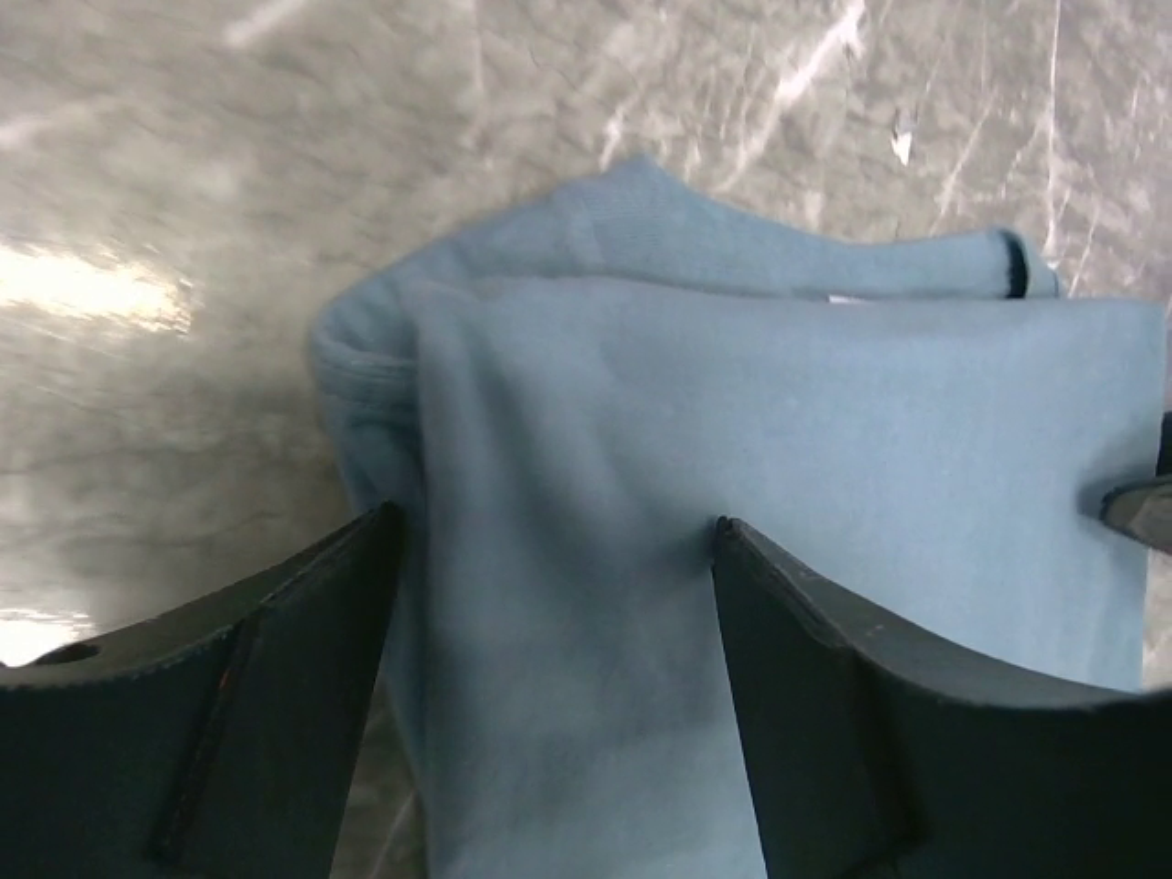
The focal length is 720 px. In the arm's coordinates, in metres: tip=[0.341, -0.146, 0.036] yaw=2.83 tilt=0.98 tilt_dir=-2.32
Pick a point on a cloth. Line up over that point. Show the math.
Cloth: pixel (619, 365)
Spot straight below the gripper: (554, 529)
Offset right in the picture: about 0.013 m
Offset up in the picture: about 0.035 m
Picture right, in the arm's axes = (cos(yaw), sin(yaw)) = (cos(2.83), sin(2.83)) = (-0.952, 0.307)
Picture up, in the arm's axes = (-sin(yaw), cos(yaw)) = (-0.307, -0.952)
Move = offset right * picture right + offset up * picture up = 0.013 * (-0.952, 0.307) + 0.035 * (-0.307, -0.952) = (-0.023, -0.029) m
Goal = tip + move = (0.341, -0.146) + (-0.023, -0.029) = (0.318, -0.175) m
Length of the move = sqrt((-0.023)^2 + (-0.029)^2) = 0.037 m
Lined up to begin with (within 0.02 m)? 0.037 >= 0.02, so no
